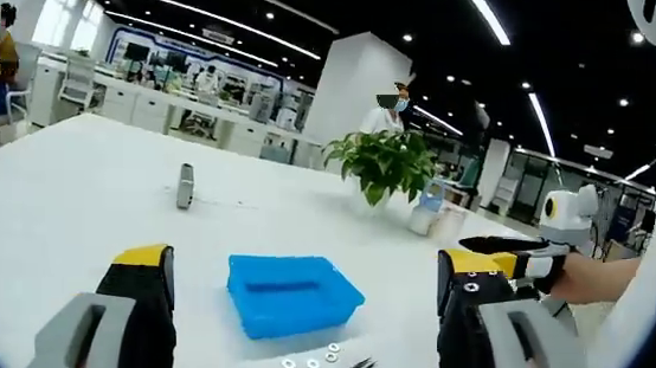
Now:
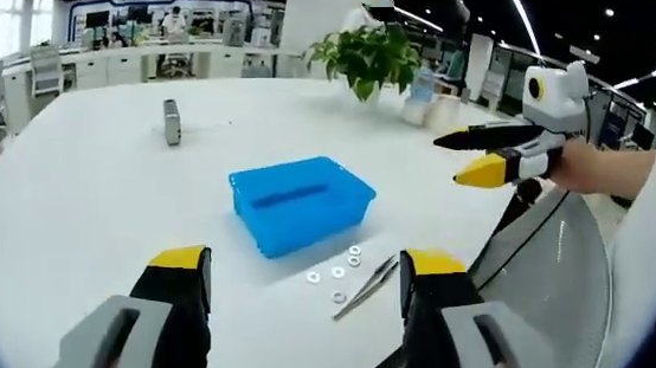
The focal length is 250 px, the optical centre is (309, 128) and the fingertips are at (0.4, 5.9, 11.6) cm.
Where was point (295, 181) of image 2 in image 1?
[290, 275]
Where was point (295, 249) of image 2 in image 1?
[277, 335]
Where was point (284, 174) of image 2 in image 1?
[282, 266]
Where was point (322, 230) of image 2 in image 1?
[306, 324]
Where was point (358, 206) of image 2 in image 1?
[344, 309]
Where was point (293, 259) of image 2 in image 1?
[272, 344]
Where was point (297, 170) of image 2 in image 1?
[294, 266]
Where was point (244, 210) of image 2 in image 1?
[238, 290]
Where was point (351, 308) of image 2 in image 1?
out of view
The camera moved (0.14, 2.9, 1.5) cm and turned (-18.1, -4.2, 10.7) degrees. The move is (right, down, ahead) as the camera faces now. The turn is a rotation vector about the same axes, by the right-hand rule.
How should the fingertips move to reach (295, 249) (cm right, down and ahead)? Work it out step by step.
In image 1: (277, 335)
Lens distortion: too large to triangulate
Estimated depth ≈ 27.1 cm
Right of the camera ≈ -1.7 cm
Down from the camera ≈ 14.2 cm
Offset = (right, down, depth) - fingertips = (-1.7, 14.2, 27.1) - (0.4, 5.9, 11.6) = (-2.1, 8.3, 15.5) cm
Between the fingers? no
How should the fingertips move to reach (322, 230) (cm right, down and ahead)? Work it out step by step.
In image 1: (306, 324)
Lens distortion: too large to triangulate
Estimated depth ≈ 28.4 cm
Right of the camera ≈ 1.6 cm
Down from the camera ≈ 12.2 cm
Offset = (right, down, depth) - fingertips = (1.6, 12.2, 28.4) - (0.4, 5.9, 11.6) = (1.2, 6.3, 16.8) cm
Between the fingers? no
